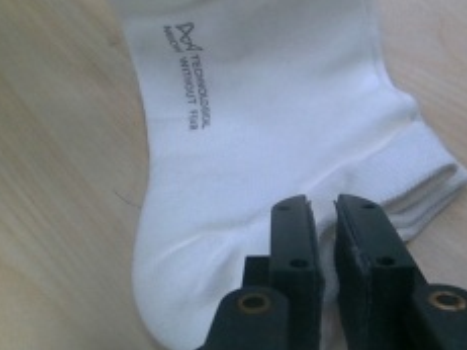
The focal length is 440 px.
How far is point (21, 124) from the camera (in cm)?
15.8
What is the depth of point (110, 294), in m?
0.124
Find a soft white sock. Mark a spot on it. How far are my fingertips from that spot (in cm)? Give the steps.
Where the fingertips would meet: at (319, 231), depth ≈ 11.2 cm
Soft white sock: at (279, 118), depth ≈ 13.9 cm
Forward = object depth - fingertip depth = 13.9 - 11.2 = 2.7 cm
Right of the fingertips ≈ -1.0 cm
Down from the fingertips ≈ -3.4 cm
Straight-line distance = sqrt(forward^2 + right^2 + down^2) = sqrt(2.7^2 + (-1.0)^2 + (-3.4)^2) = 4.5 cm
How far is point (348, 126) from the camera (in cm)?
12.9
